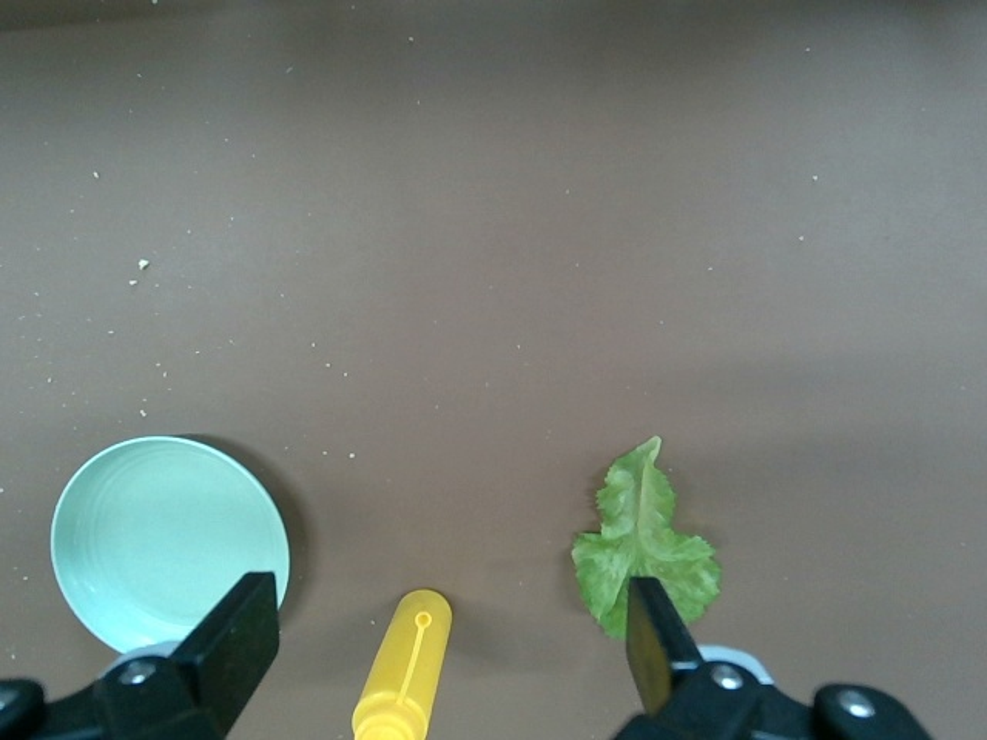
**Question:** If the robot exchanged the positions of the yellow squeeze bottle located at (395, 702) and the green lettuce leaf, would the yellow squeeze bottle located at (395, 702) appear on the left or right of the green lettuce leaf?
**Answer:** Right

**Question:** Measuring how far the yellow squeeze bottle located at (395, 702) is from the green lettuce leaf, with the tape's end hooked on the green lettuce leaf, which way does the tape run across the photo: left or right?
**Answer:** Left

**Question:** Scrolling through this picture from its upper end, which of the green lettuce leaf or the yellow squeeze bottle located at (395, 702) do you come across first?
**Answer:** The green lettuce leaf

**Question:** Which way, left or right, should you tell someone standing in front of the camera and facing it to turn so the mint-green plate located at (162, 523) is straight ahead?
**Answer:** Right

